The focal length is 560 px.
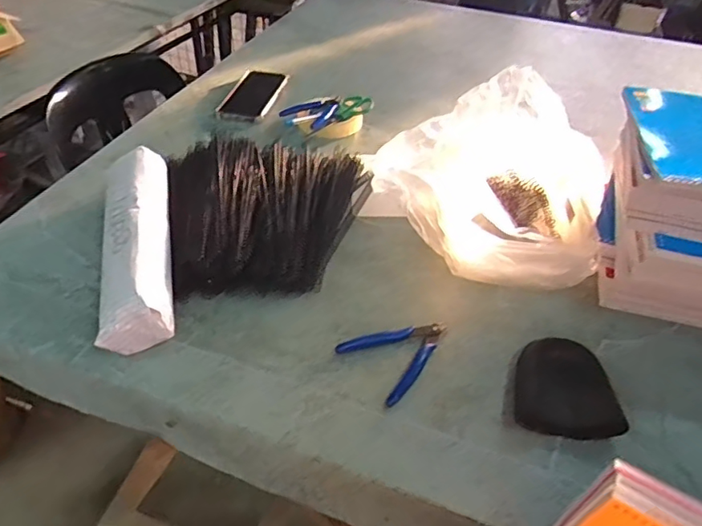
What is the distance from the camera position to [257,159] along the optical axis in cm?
76.7

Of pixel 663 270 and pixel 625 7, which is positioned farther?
pixel 625 7

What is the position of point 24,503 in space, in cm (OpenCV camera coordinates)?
(-75.0, 55.2, 128.4)

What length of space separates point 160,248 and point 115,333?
0.380 feet

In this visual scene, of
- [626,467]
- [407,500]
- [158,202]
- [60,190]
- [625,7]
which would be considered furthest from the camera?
[625,7]

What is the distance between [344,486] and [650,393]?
329 millimetres

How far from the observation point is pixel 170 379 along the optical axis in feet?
1.809

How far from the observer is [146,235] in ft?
2.052

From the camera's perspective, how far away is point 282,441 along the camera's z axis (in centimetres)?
51.0

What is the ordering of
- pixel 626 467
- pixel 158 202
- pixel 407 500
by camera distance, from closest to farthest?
pixel 626 467 → pixel 407 500 → pixel 158 202

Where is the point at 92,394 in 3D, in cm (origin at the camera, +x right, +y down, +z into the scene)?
(-27.1, 13.8, 58.5)

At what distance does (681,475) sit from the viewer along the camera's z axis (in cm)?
52.5

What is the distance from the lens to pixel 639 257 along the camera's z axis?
0.592m

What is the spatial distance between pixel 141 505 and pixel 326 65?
3.132 feet

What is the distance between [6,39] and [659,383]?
4.965 feet

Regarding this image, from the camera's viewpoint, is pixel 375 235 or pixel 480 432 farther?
pixel 375 235

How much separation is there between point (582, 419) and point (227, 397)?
1.117 feet

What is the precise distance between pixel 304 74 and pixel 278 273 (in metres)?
0.706

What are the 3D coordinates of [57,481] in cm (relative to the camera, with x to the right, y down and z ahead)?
(-70.0, 52.1, 133.4)

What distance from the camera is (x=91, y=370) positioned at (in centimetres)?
56.2

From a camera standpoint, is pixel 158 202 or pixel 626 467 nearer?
pixel 626 467

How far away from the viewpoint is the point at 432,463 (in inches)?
20.33

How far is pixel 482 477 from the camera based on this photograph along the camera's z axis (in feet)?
1.671
